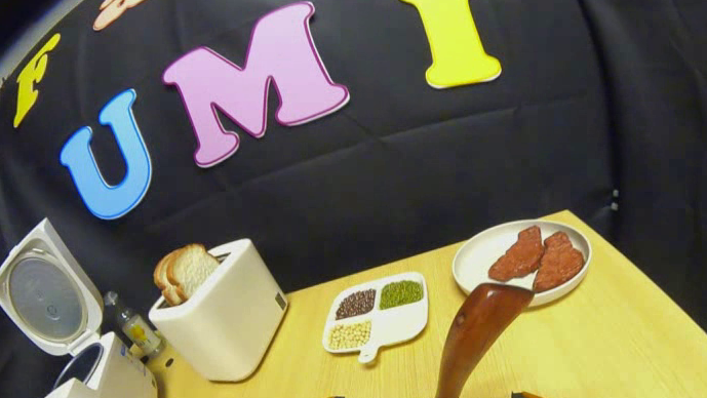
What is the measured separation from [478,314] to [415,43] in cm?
58.6

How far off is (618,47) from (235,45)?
2.605 ft

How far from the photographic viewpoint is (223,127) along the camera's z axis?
62.5cm

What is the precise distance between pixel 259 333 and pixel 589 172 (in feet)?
2.430

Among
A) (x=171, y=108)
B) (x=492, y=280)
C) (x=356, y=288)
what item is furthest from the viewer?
(x=171, y=108)

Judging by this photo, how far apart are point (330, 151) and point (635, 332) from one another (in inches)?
22.75

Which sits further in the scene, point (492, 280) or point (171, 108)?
point (171, 108)

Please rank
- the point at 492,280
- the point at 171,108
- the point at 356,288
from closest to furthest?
the point at 492,280
the point at 356,288
the point at 171,108

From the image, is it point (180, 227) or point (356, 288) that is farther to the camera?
point (180, 227)

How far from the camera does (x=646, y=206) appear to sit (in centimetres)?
50.1

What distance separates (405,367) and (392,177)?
15.84 inches

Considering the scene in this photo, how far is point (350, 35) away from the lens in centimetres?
56.2

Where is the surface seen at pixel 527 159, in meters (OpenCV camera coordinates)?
(0.342, -0.103, 0.590)

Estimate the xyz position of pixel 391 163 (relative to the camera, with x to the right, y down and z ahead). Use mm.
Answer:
(70, -77, 618)

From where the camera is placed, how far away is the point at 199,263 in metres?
0.451

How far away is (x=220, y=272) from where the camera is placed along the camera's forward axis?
1.440ft

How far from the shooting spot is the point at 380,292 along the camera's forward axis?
0.470m

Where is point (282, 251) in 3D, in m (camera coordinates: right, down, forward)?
(-0.155, 0.123, 0.688)

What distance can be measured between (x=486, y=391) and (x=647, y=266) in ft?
2.031

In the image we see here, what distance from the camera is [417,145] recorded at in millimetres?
604

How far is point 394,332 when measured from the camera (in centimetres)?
37.3

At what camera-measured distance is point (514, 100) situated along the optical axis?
563mm
